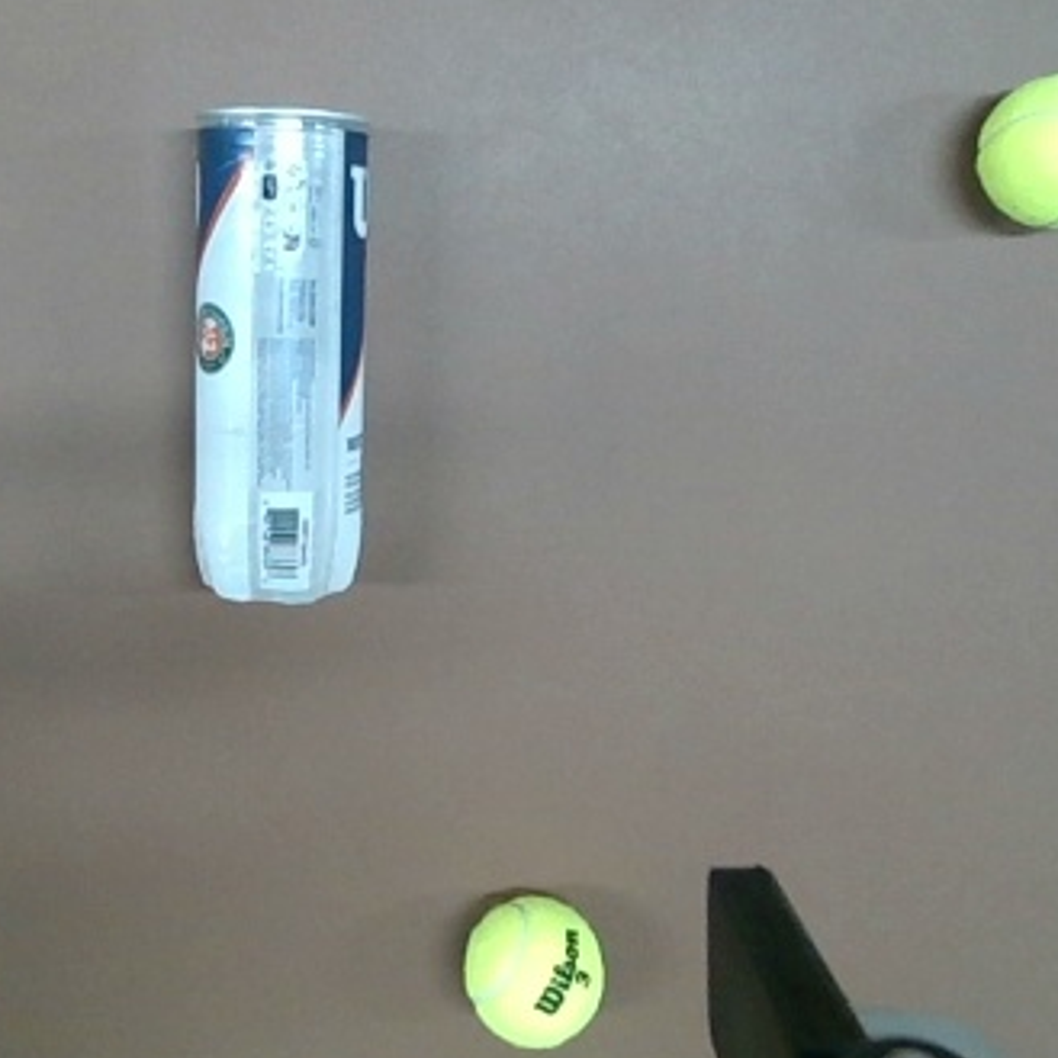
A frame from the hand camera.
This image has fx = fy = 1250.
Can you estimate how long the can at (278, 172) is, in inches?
7.8 in end to end.
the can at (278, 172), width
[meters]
Roughly 0.067 m.
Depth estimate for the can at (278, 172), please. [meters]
Looks like 0.490 m.
